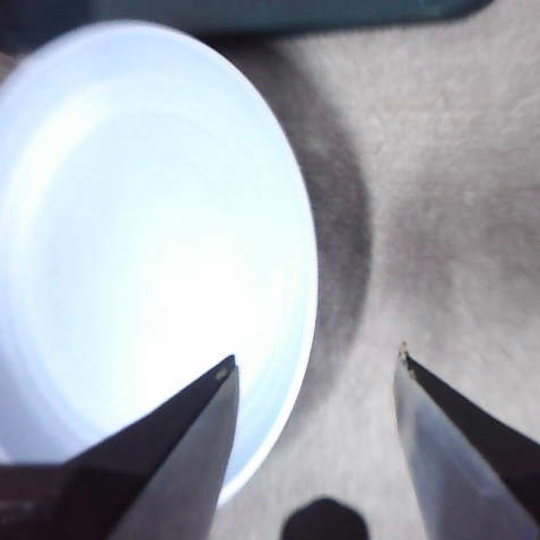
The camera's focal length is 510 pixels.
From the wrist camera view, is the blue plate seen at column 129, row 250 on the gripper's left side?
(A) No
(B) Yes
B
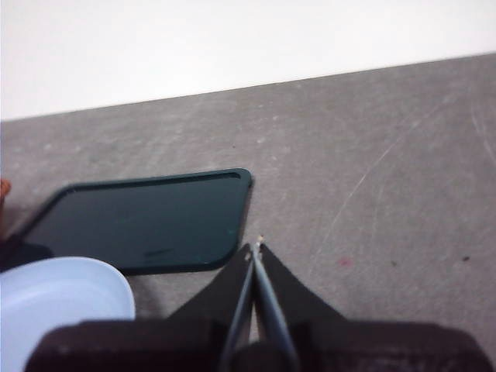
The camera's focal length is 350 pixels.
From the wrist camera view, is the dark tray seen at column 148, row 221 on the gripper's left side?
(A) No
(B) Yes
B
